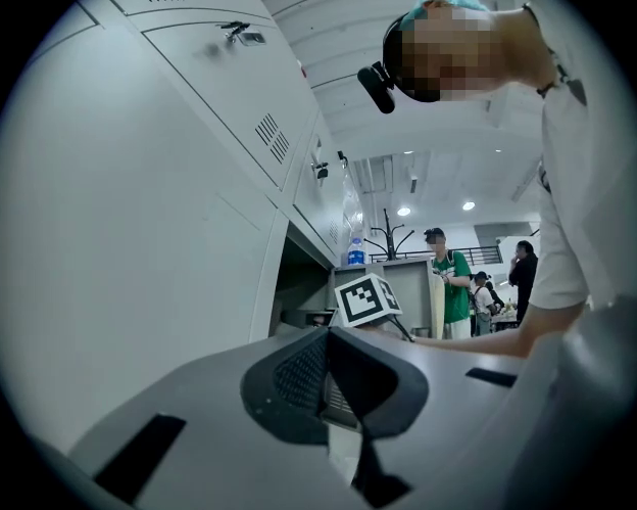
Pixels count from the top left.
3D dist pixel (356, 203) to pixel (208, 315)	894 millimeters
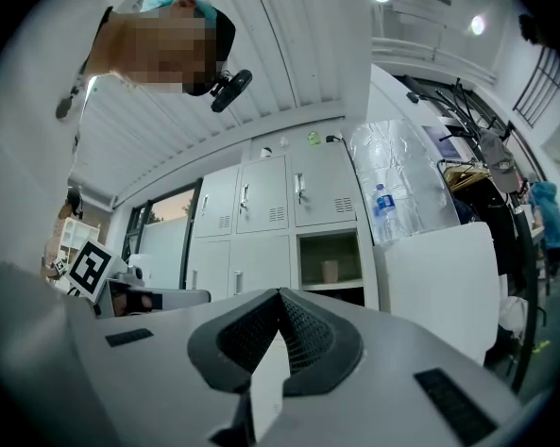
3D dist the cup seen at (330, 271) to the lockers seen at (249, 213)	456 millimeters
